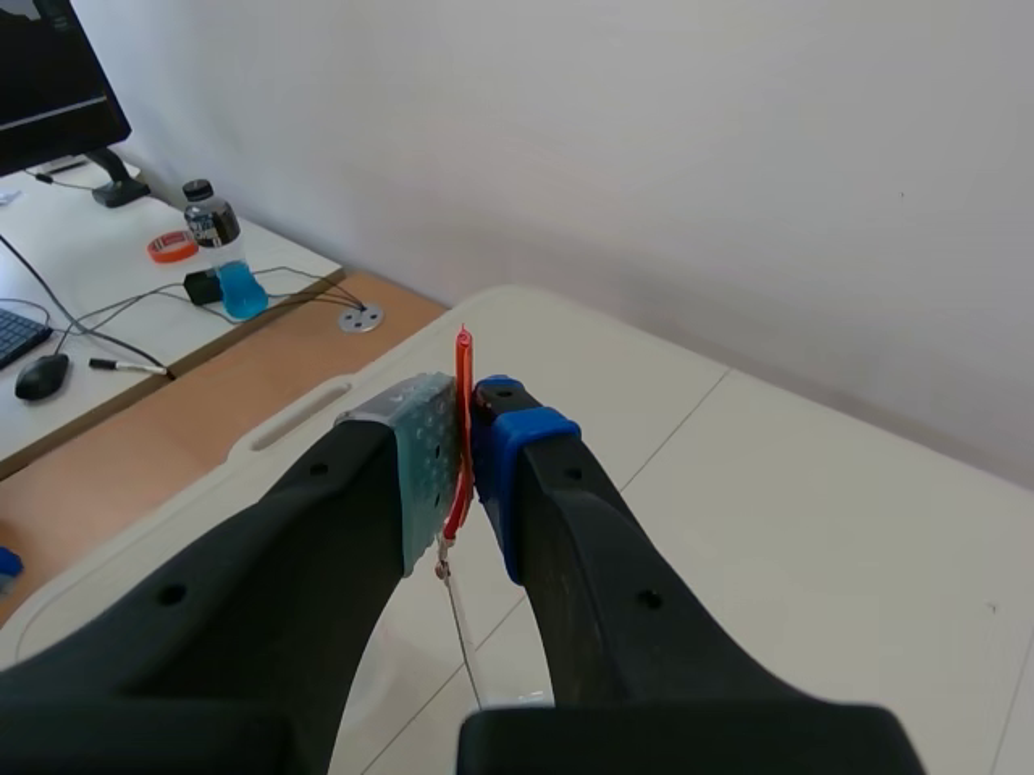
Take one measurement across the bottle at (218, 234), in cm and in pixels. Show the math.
Actual size ≈ 22.6 cm
Edges: (194, 182), (255, 315)
Size in the image = √((255 - 194)² + (315 - 182)²) = 146 px
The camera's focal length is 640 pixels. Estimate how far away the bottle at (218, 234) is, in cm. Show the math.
Depth = focal length × actual size / size in the image = 640 × 22.6 / 146 = 99.1 cm
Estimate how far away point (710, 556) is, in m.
0.43
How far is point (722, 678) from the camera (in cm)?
5.6
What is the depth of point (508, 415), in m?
0.11
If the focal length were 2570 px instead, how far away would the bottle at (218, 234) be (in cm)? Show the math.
Depth = focal length × actual size / size in the image = 2570 × 22.6 / 146 = 397.8 cm
